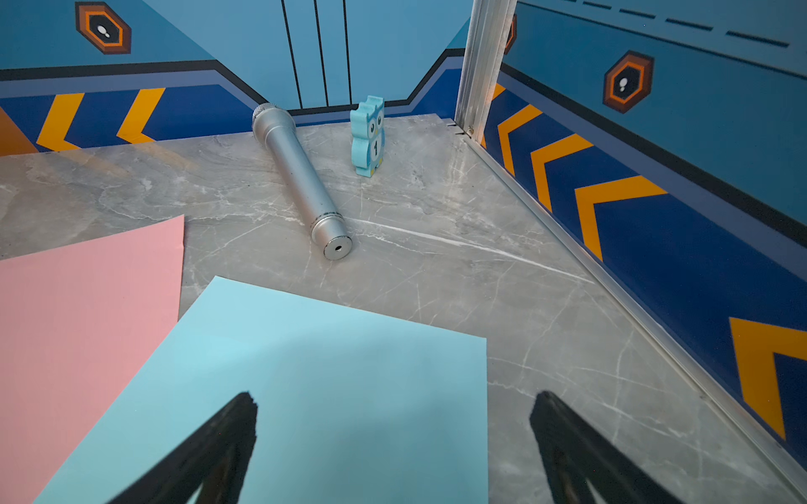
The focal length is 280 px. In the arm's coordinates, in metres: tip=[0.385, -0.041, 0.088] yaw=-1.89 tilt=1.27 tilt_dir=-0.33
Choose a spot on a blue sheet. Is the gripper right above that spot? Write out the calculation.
Blue sheet: pixel (305, 379)
Spot straight below the gripper: (392, 462)
Error right in the image ≈ -0.054 m
Error up in the image ≈ 0.039 m
Image right, in the arm's axes = (cos(yaw), sin(yaw)) = (cos(-1.89), sin(-1.89)) = (-0.314, -0.949)
Image up, in the arm's axes = (-sin(yaw), cos(yaw)) = (0.949, -0.314)
Move = error right × image right + error up × image up = -0.054 × (-0.314, -0.949) + 0.039 × (0.949, -0.314) = (0.054, 0.039) m
New position = tip + move = (0.385, -0.041) + (0.054, 0.039) = (0.439, -0.002) m
Length of the move = √(0.054² + 0.039²) = 0.067 m
Lined up (within 0.02 m)? 0.067 ≥ 0.02, so no
